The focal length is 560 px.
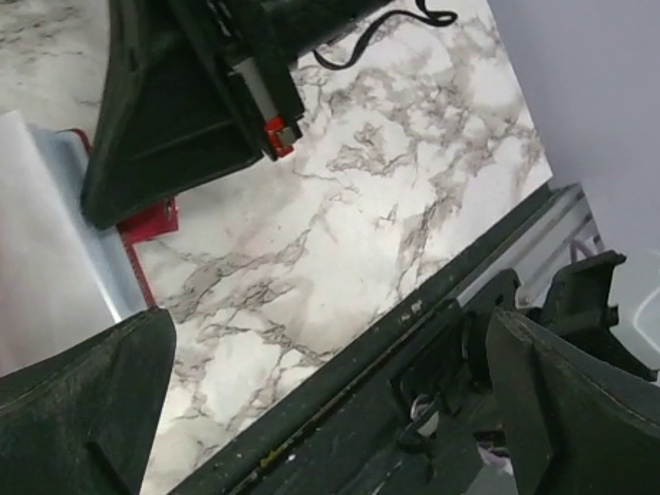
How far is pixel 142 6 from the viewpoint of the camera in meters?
0.193

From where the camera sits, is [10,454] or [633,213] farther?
[633,213]

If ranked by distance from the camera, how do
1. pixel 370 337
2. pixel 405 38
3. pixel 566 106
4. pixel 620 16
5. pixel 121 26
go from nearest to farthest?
pixel 121 26 → pixel 370 337 → pixel 405 38 → pixel 620 16 → pixel 566 106

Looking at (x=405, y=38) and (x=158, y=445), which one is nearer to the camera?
(x=158, y=445)

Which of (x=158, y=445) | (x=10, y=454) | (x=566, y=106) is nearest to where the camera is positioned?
(x=10, y=454)

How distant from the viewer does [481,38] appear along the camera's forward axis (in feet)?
1.925

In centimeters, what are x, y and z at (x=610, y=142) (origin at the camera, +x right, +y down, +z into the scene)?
(31.7, -11.8, 62.0)

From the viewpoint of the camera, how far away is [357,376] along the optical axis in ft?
1.273

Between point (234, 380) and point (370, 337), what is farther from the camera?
point (370, 337)

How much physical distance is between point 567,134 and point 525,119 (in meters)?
0.063

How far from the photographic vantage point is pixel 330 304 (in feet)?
1.249

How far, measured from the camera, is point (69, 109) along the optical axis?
28.9 cm

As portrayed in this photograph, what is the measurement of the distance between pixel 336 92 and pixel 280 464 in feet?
0.861

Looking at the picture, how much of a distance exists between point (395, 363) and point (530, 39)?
0.426 m

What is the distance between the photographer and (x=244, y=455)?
32.0 centimetres

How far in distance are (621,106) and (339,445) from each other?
0.481 metres

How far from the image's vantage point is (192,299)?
0.315 meters

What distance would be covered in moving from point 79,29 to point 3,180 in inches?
4.60

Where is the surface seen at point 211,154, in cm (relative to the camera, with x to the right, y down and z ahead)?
(-5.2, -4.1, 25.2)

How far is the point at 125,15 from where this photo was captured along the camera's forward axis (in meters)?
0.201

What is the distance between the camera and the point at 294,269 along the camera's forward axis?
36.6cm

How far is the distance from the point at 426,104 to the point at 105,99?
0.326 meters

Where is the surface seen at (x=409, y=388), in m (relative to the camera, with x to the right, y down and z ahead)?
(0.058, 0.103, 0.407)
